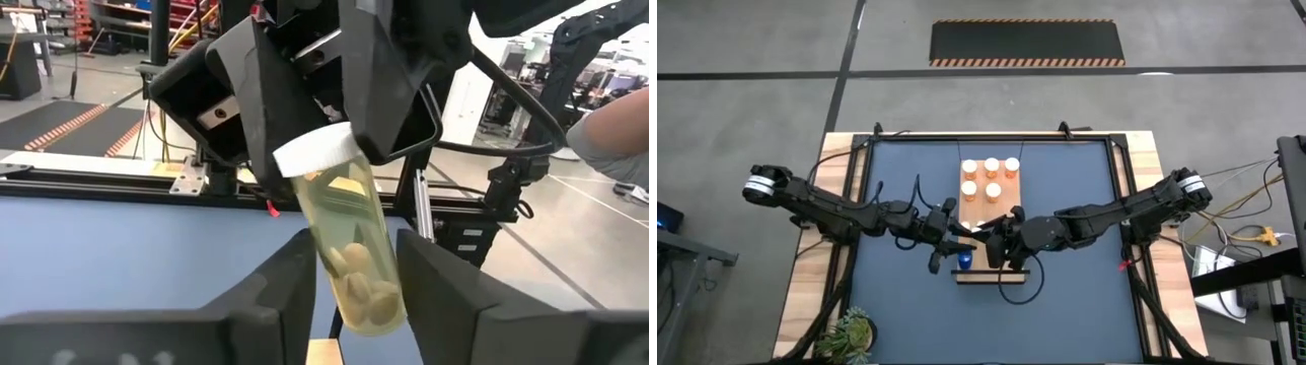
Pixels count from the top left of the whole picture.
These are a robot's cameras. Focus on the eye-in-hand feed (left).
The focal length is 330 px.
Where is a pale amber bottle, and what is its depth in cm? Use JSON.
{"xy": [349, 239], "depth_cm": 8.7}
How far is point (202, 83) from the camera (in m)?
0.168
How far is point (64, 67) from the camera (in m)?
3.973
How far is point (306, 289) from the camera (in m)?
0.082
